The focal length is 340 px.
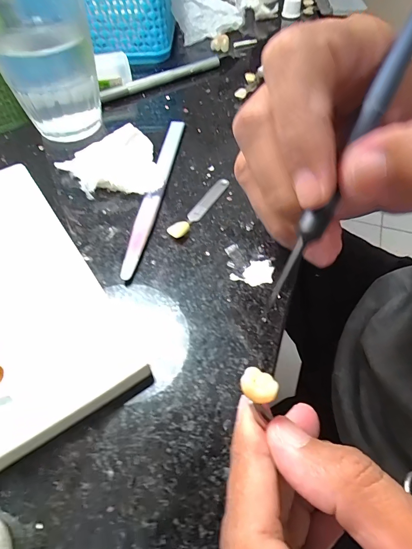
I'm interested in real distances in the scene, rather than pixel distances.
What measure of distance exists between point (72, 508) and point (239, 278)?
109 mm

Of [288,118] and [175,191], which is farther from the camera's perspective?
[175,191]

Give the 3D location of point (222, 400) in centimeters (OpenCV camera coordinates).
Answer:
(0.6, 4.8, 13.0)

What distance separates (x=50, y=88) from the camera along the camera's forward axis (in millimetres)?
240

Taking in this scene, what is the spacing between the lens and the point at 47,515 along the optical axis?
0.109 meters

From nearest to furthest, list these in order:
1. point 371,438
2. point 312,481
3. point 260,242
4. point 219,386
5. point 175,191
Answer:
point 312,481 < point 219,386 < point 260,242 < point 175,191 < point 371,438

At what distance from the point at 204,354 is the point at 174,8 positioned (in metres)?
0.332

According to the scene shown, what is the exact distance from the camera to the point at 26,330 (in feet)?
0.465

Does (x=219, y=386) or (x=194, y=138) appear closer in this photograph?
(x=219, y=386)

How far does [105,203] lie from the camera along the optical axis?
0.199m

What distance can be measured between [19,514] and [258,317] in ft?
0.361

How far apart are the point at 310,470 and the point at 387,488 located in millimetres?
20

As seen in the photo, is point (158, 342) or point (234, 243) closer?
point (158, 342)

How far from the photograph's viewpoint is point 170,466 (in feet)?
0.384

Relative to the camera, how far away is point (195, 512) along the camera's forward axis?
0.109m

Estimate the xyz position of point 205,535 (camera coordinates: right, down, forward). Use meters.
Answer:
(0.000, 0.081, 0.105)

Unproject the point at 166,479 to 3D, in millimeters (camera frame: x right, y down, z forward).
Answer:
(-13, 69, 114)

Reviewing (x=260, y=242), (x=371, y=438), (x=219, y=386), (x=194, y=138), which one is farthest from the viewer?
(x=371, y=438)

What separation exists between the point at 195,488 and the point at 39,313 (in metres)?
0.095

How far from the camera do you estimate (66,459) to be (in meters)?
0.119

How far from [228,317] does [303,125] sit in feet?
0.277

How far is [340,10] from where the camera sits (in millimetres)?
359

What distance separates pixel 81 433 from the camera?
12.4 cm
